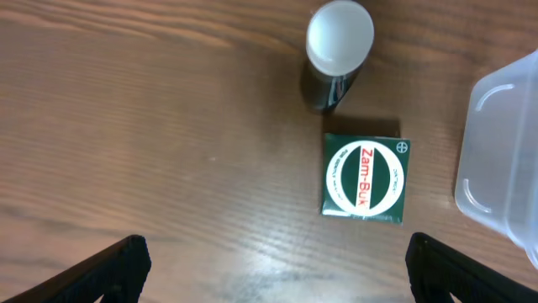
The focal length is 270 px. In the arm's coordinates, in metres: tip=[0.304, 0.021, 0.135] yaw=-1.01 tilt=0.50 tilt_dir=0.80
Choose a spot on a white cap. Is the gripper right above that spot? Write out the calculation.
White cap: at (338, 38)
Spot straight below the gripper: (291, 195)
Error right in the image ≈ 0.027 m
Error up in the image ≈ 0.086 m
Image right, in the arm's axes = (cos(yaw), sin(yaw)) = (cos(-1.01), sin(-1.01)) = (0.532, -0.847)
Image up, in the arm's axes = (-sin(yaw), cos(yaw)) = (0.847, 0.532)
Move = error right * image right + error up * image up = 0.027 * (0.532, -0.847) + 0.086 * (0.847, 0.532) = (0.087, 0.023) m
Goal = tip + move = (0.304, 0.021) + (0.087, 0.023) = (0.391, 0.044) m
Distance to move = sqrt(0.087^2 + 0.023^2) = 0.090 m
Lined up (within 0.02 m)? 0.090 >= 0.02, so no
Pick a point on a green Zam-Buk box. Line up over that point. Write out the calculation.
Green Zam-Buk box: at (364, 178)
Spot straight below the gripper: (291, 195)
Error right in the image ≈ 0.055 m
Error up in the image ≈ 0.018 m
Image right, in the arm's axes = (cos(yaw), sin(yaw)) = (cos(-1.01), sin(-1.01)) = (0.532, -0.847)
Image up, in the arm's axes = (-sin(yaw), cos(yaw)) = (0.847, 0.532)
Move = error right * image right + error up * image up = 0.055 * (0.532, -0.847) + 0.018 * (0.847, 0.532) = (0.045, -0.037) m
Goal = tip + move = (0.304, 0.021) + (0.045, -0.037) = (0.349, -0.016) m
Distance to move = sqrt(0.045^2 + (-0.037)^2) = 0.058 m
Already lined up (within 0.02 m)? 0.058 >= 0.02, so no
